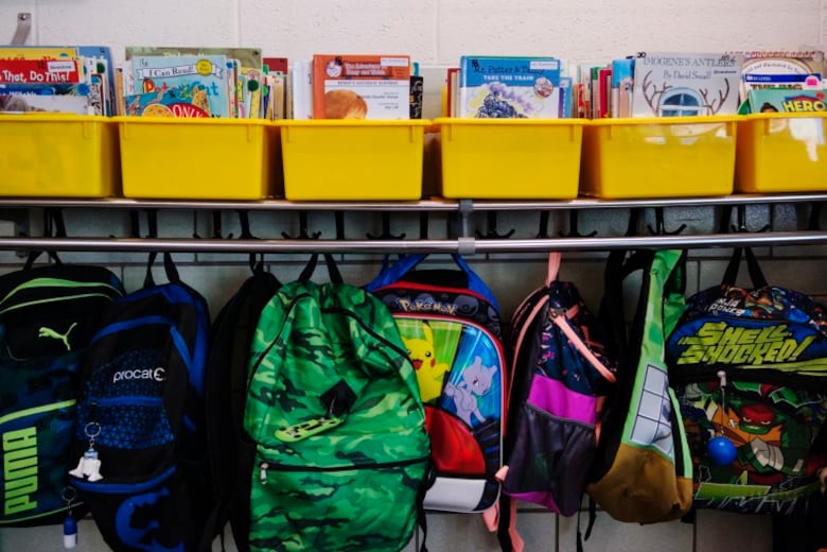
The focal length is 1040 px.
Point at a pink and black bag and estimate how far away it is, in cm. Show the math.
Pixel: (553, 395)
Endpoints: (547, 507), (560, 255)
Size in the image = sqrt((560 - 547)**2 + (507 - 255)**2) = 252 px
Physical size ~ 47.7 cm
Depth = focal length * physical size / size in the image = 1040 * 47.7 / 252 = 196.9 cm
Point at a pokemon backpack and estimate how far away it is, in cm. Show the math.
Pixel: (453, 374)
Endpoints: (423, 255), (480, 510)
Size in the image = sqrt((480 - 423)**2 + (510 - 255)**2) = 261 px
Physical size ~ 49.4 cm
Depth = focal length * physical size / size in the image = 1040 * 49.4 / 261 = 196.8 cm
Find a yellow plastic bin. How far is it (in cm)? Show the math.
Pixel: (658, 156)
Endpoints: (584, 160), (733, 152)
Size in the image = sqrt((733 - 584)**2 + (160 - 152)**2) = 149 px
Physical size ~ 26.9 cm
Depth = focal length * physical size / size in the image = 1040 * 26.9 / 149 = 187.8 cm
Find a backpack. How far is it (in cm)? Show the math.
Pixel: (232, 406)
Endpoints: (211, 548), (251, 259)
Size in the image = sqrt((251 - 211)**2 + (548 - 259)**2) = 292 px
Physical size ~ 54.3 cm
Depth = focal length * physical size / size in the image = 1040 * 54.3 / 292 = 193.4 cm
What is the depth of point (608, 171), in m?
1.886
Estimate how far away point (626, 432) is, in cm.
190.6
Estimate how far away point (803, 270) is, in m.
2.228
